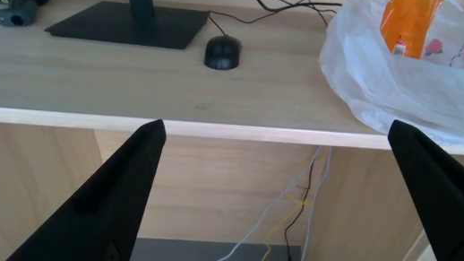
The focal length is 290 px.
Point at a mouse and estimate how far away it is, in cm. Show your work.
Position in the image: (225, 46)
Edge pixels: (205, 52), (240, 52)
Size in the image = 240 - 205 = 35 px
Actual size ≈ 5.0 cm
Distance from the camera = focal length × actual size / size in the image = 290 × 5.0 / 35 = 41.4 cm
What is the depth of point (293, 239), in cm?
117.9
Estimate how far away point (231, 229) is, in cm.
117.6
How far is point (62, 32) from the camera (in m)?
0.46
